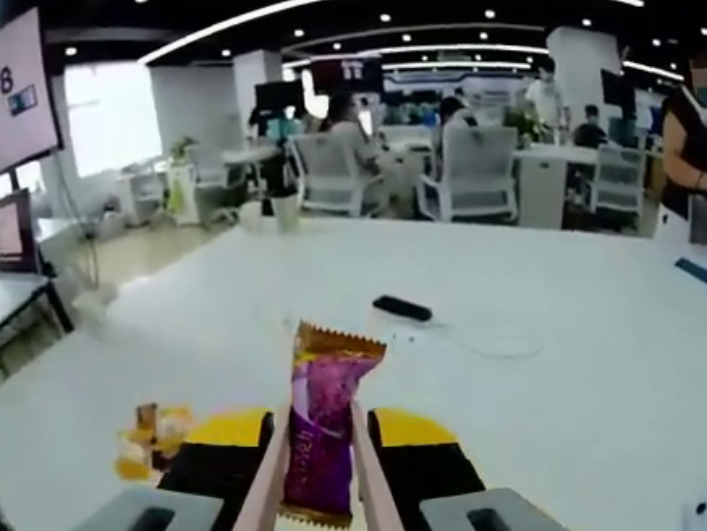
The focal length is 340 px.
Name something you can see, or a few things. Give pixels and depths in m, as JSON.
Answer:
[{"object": "purple snack packet", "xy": [322, 421], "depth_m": 0.116}, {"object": "white table", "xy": [558, 386], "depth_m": 0.415}]

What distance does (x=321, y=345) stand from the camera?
0.143 metres

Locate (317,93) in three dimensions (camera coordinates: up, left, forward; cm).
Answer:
(143.2, 27.4, 258.3)

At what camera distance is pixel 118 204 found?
3.981 metres

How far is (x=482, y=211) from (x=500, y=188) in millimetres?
193

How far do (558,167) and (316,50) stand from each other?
5.244m

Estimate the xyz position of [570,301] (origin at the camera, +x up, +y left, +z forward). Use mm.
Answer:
(-78, -445, 598)

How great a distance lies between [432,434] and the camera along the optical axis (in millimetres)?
90

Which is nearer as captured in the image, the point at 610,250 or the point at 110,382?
the point at 110,382

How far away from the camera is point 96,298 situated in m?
0.587

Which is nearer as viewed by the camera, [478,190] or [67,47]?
[478,190]

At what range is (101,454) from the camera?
1.066 ft

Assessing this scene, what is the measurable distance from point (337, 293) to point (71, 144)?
485.8 centimetres

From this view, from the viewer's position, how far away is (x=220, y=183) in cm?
347.7

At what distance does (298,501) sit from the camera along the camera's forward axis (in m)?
0.105

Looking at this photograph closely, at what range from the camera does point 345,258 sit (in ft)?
2.854

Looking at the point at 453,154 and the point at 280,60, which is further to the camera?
the point at 280,60

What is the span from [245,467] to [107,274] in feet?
11.623
